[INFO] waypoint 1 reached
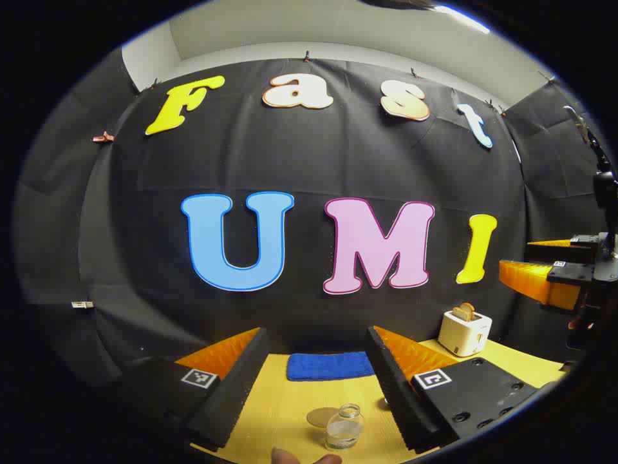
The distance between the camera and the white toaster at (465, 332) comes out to 48.8 cm.
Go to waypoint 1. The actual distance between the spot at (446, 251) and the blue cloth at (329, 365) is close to 60.0 cm.
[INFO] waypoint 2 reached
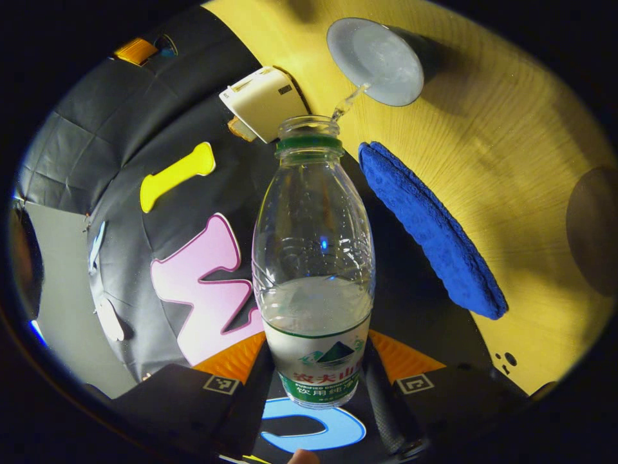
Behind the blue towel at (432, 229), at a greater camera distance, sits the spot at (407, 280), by 9.7 cm.
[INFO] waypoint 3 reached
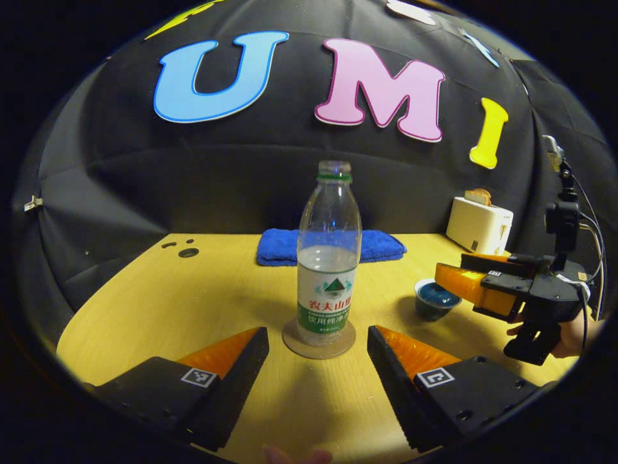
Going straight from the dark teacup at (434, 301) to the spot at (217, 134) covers 54.5 cm.
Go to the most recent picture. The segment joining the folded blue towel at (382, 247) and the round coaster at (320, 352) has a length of 32.5 cm.
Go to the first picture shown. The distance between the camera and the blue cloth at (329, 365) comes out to 56.7 cm.
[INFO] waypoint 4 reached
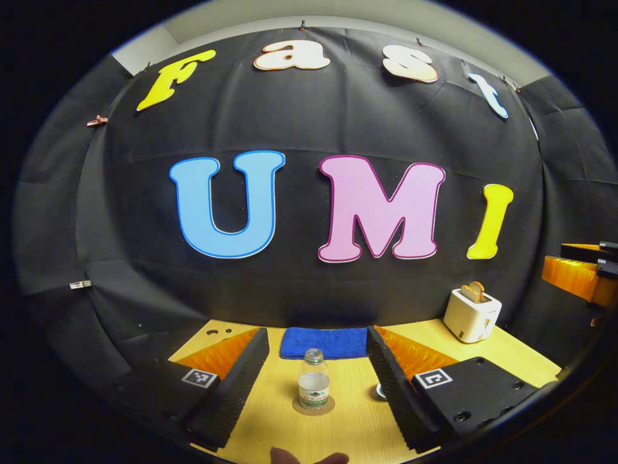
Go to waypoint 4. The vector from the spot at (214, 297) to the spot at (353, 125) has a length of 71.8 cm.
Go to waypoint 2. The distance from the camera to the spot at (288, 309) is 8.6 cm.
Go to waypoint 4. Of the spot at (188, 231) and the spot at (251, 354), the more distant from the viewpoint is the spot at (188, 231).
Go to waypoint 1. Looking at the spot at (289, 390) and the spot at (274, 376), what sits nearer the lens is the spot at (289, 390).
